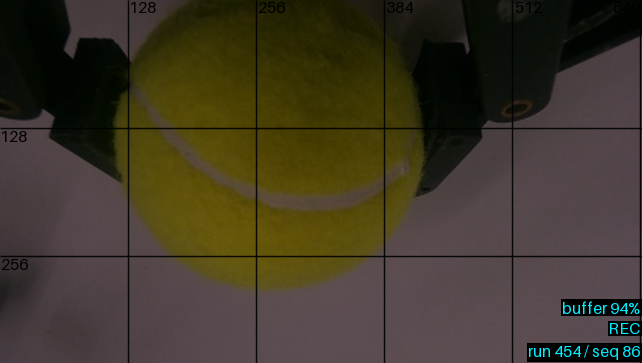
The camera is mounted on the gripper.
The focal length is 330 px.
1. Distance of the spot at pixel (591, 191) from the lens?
It's 0.104 m away.
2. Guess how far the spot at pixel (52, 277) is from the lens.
About 0.175 m.
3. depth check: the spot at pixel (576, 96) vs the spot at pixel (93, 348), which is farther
It's the spot at pixel (93, 348).
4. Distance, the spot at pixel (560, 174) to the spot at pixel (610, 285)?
Looks like 0.050 m.
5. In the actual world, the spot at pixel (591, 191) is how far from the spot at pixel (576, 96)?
About 0.032 m apart.
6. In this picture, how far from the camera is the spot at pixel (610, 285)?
Around 0.117 m.
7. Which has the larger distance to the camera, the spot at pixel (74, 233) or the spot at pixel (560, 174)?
The spot at pixel (74, 233) is deeper.
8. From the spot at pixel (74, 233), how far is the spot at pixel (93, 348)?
Around 0.086 m.
